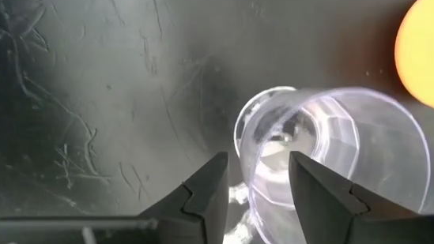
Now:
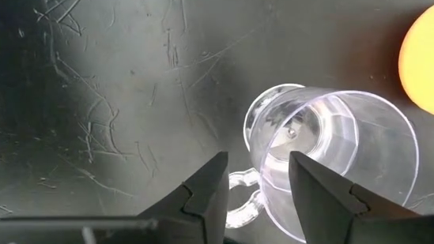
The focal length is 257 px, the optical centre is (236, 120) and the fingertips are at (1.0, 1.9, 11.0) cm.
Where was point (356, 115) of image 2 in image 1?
[353, 116]
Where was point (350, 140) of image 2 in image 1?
[350, 143]
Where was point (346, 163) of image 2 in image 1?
[348, 168]
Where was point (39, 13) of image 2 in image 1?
[1, 30]
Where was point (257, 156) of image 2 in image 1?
[249, 167]
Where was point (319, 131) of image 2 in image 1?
[316, 135]
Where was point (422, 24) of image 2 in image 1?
[417, 10]
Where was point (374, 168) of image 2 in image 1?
[378, 172]
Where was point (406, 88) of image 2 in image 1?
[406, 82]
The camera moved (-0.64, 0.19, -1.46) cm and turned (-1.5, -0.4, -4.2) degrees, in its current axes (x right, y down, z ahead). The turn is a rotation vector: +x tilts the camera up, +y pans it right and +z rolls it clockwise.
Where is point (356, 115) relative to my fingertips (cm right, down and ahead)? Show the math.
Same point in image 1: (353, 116)
Lens distortion: small
Without the rotation = (353, 116) rotated by (1.5, 0.4, 4.2) degrees = (355, 118)
Disparity in y = 118 - 115 = 3 px, too small to triangulate
Depth by eye ≈ 14.0 cm
Right of the camera = (x - centre x) · depth / focal length = (356 - 236) · 14.0 / 257 = 6.5 cm
Down from the camera = (y - centre y) · depth / focal length = (115 - 120) · 14.0 / 257 = -0.3 cm
Offset = (right, down, depth) - fingertips = (6.5, -0.3, 14.0) - (1.0, 1.9, 11.0) = (5.5, -2.2, 3.0) cm
If I closed now, would that point be between the fingertips? no
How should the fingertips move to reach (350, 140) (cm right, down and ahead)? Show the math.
Same point in image 1: (350, 143)
Lens distortion: small
Without the rotation = (350, 143) rotated by (1.5, 0.4, 4.2) degrees = (350, 145)
Disparity in y = 145 - 140 = 5 px, too small to triangulate
Depth by eye ≈ 15.0 cm
Right of the camera = (x - centre x) · depth / focal length = (350 - 236) · 15.0 / 257 = 6.7 cm
Down from the camera = (y - centre y) · depth / focal length = (140 - 120) · 15.0 / 257 = 1.2 cm
Offset = (right, down, depth) - fingertips = (6.7, 1.2, 15.0) - (1.0, 1.9, 11.0) = (5.7, -0.7, 4.0) cm
If I closed now, would that point be between the fingertips? no
